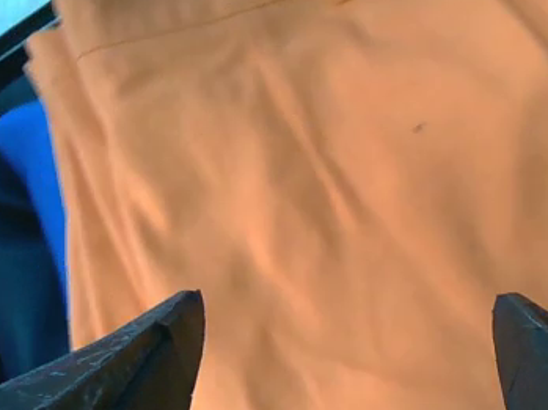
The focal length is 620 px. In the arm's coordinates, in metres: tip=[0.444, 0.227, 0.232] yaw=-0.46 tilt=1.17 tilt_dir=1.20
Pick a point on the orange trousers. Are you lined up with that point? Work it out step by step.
Orange trousers: at (374, 106)
Going straight down, the gripper lands at: (412, 345)
Offset right in the image ~ -0.013 m
Offset up in the image ~ 0.105 m
Image right, in the arm's axes = (cos(yaw), sin(yaw)) = (cos(-0.46), sin(-0.46)) = (0.896, -0.444)
Image up, in the arm's axes = (-sin(yaw), cos(yaw)) = (0.444, 0.896)
Move = offset right * image right + offset up * image up = -0.013 * (0.896, -0.444) + 0.105 * (0.444, 0.896) = (0.035, 0.100) m
Goal = tip + move = (0.444, 0.227) + (0.035, 0.100) = (0.479, 0.327) m
Length of the move = sqrt(0.035**2 + 0.100**2) = 0.106 m
Lined up (within 0.02 m)? 0.106 >= 0.02, so no
